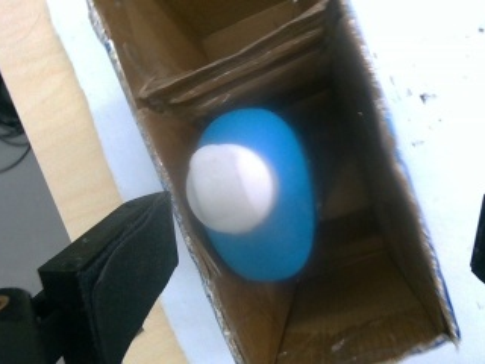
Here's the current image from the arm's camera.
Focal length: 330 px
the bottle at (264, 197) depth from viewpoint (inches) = 4.7
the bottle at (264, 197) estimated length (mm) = 81
